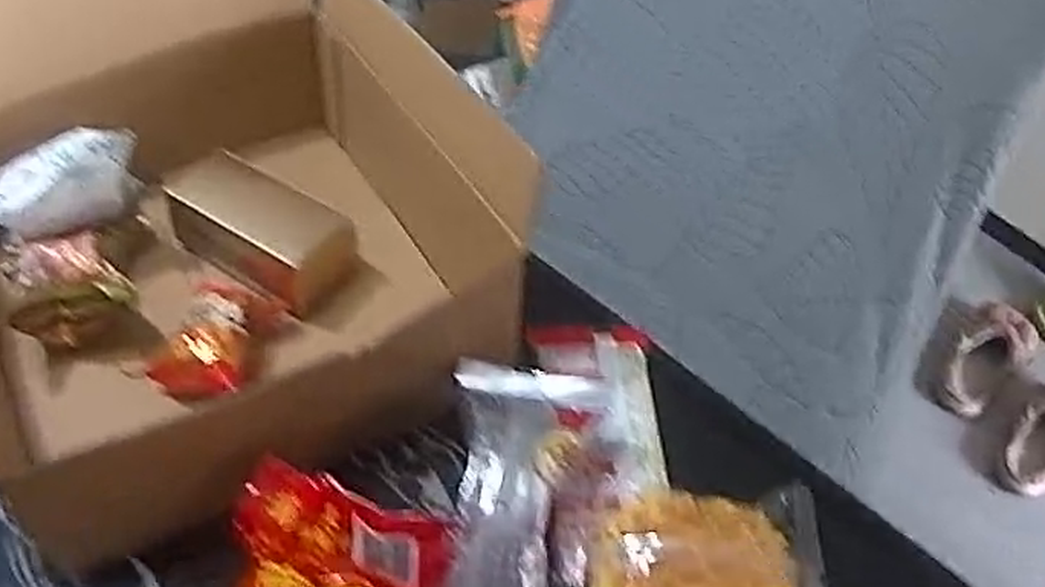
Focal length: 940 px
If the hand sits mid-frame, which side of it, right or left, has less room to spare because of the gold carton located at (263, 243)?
left
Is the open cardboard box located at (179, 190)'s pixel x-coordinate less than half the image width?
yes
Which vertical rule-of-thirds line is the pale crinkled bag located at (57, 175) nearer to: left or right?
left
